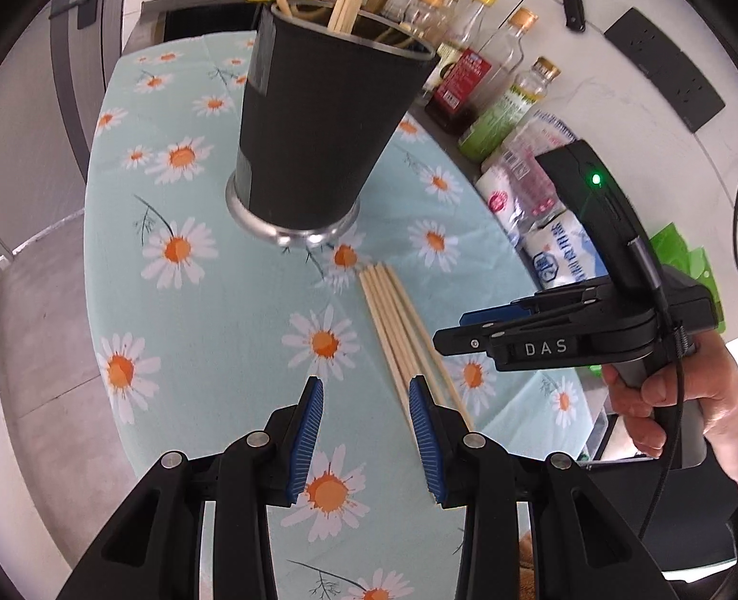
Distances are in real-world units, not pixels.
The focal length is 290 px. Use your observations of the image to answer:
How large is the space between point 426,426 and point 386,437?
121 millimetres

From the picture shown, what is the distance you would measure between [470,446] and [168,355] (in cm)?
18.3

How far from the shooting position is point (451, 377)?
235 mm

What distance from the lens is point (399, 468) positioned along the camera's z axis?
0.619ft

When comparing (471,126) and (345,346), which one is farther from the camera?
(471,126)

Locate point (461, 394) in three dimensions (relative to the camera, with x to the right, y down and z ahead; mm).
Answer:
(78, 79, 232)

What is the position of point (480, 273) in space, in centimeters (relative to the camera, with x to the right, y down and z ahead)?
(11.8, -2.8, 29.8)

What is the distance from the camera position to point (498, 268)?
1.029 feet

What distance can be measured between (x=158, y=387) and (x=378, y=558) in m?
0.19

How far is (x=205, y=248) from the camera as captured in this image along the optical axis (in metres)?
0.20

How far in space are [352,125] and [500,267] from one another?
0.24 meters

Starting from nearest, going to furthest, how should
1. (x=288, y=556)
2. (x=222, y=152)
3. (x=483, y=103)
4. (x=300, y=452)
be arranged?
(x=300, y=452)
(x=288, y=556)
(x=222, y=152)
(x=483, y=103)

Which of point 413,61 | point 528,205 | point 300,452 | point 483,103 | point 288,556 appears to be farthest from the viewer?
point 483,103

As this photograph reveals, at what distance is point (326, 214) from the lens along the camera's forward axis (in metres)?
0.22

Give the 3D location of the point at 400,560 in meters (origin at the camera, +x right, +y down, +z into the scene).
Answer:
(0.024, 0.195, 0.157)

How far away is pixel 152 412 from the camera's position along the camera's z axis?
0.14m

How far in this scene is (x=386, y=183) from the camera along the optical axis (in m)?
0.30

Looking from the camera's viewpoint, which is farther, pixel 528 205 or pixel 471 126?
pixel 471 126

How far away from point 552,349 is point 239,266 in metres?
0.20

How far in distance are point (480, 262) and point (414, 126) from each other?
8.81 inches

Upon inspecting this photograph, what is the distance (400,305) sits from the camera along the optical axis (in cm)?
24.0

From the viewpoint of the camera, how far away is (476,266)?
0.30 meters

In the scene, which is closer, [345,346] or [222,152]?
[345,346]
